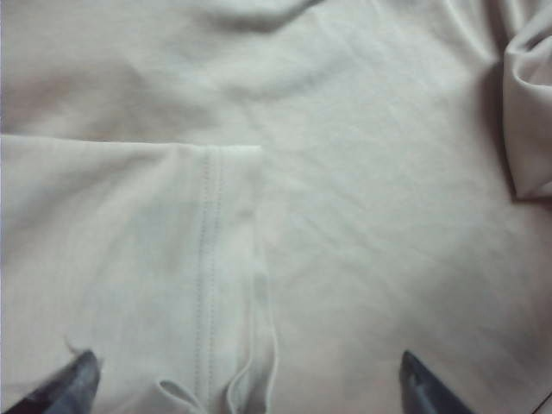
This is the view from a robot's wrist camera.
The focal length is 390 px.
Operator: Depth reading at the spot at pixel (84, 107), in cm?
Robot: Approximately 16cm.
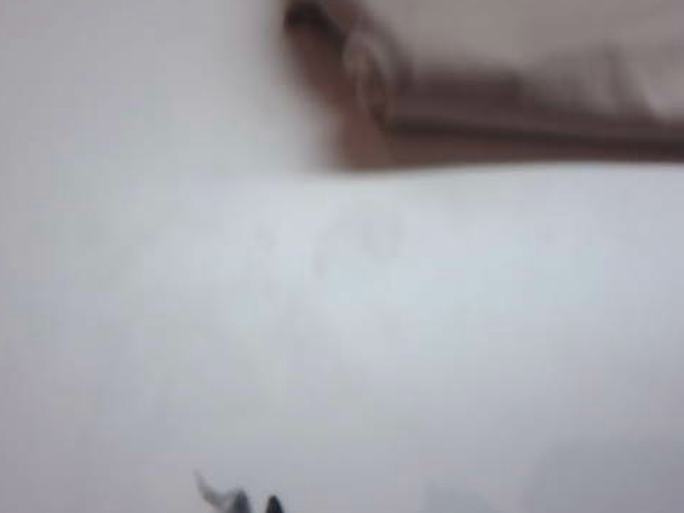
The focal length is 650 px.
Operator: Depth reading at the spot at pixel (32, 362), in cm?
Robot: Approximately 20cm.
